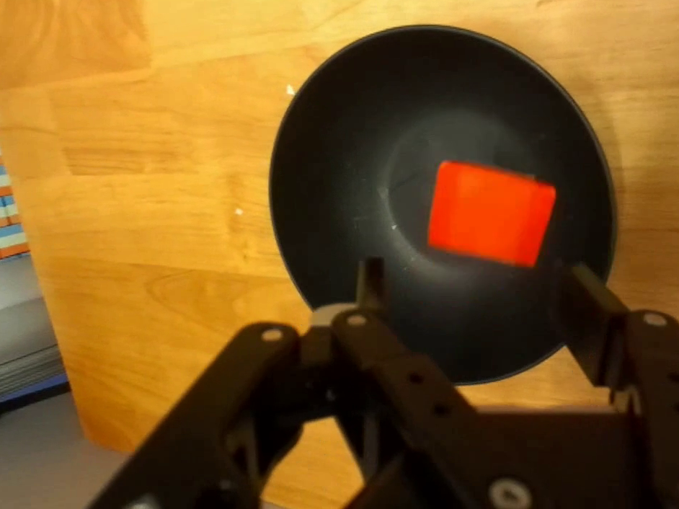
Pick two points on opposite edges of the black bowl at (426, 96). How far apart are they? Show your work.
Real size ≈ 17.6 cm
Opposite edges: (287, 112), (606, 278)
Size in pixels = sqrt((606 - 287)^2 + (278 - 112)^2) = 360 px
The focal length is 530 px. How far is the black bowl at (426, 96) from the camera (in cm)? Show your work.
Depth = focal length * real size / size in pixels = 530 * 17.6 / 360 = 25.9 cm
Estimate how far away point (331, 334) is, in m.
0.121
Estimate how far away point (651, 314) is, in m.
0.127
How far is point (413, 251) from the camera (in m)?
0.329
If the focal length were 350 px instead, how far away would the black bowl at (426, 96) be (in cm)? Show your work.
Depth = focal length * real size / size in pixels = 350 * 17.6 / 360 = 17.1 cm
